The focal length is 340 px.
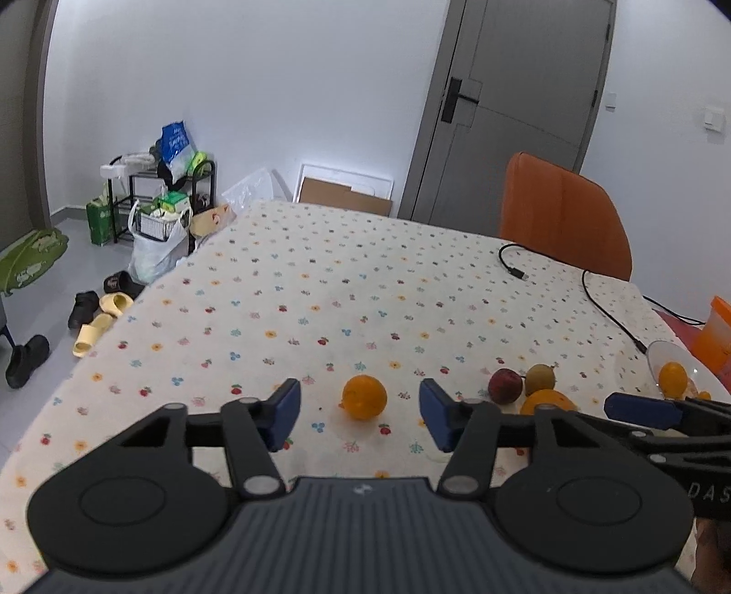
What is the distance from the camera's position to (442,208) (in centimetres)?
165.3

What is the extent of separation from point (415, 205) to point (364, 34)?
0.916 metres

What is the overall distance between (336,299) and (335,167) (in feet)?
4.841

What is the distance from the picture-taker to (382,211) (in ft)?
5.345

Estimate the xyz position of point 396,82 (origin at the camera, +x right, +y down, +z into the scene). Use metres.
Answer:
(0.155, -1.041, 1.347)

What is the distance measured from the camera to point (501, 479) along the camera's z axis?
16.7 centimetres

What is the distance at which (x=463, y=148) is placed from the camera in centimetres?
148.5

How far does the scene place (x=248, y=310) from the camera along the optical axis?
0.251 metres

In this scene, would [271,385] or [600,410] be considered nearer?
[271,385]

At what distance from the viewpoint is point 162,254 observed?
1361 millimetres

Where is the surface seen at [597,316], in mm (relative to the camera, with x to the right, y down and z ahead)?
(309, 15, 372)

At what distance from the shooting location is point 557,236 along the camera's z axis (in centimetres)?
65.1

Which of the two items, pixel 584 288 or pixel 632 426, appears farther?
pixel 584 288

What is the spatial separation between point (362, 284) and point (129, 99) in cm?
207.9

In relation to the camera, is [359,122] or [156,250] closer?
[156,250]

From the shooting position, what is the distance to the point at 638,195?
3.326 feet

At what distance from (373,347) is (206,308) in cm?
13.0
